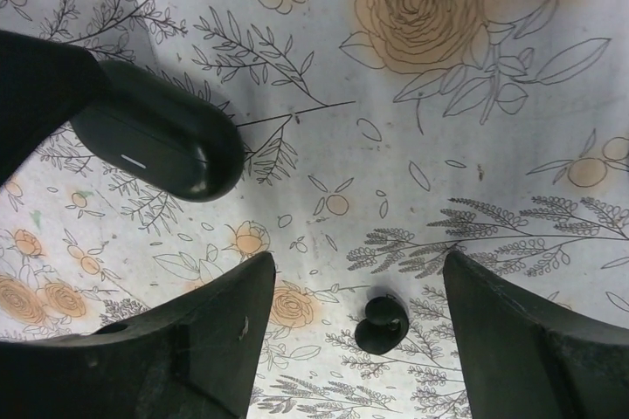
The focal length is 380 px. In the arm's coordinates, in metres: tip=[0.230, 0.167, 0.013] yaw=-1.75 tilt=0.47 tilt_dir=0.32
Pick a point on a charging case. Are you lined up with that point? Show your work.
Charging case: at (148, 127)
Going straight down, the gripper lands at: (364, 246)
Gap right in the image ≈ -0.069 m
Gap up in the image ≈ 0.054 m
Image right, in the arm's axes = (cos(yaw), sin(yaw)) = (cos(-1.75), sin(-1.75)) = (-0.178, -0.984)
Image up, in the arm's axes = (-sin(yaw), cos(yaw)) = (0.984, -0.178)
Move = gap right * image right + gap up * image up = -0.069 * (-0.178, -0.984) + 0.054 * (0.984, -0.178) = (0.065, 0.058) m
Goal = tip + move = (0.230, 0.167) + (0.065, 0.058) = (0.295, 0.225) m
Distance to move = sqrt(0.065^2 + 0.058^2) = 0.087 m
Lined up (within 0.02 m)? 0.087 >= 0.02, so no
